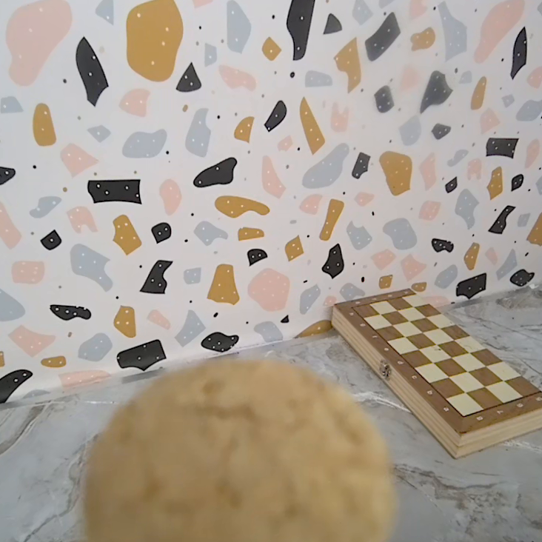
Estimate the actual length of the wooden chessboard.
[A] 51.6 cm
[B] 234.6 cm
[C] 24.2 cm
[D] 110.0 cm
C
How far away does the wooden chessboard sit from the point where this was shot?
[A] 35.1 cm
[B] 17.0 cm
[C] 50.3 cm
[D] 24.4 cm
C
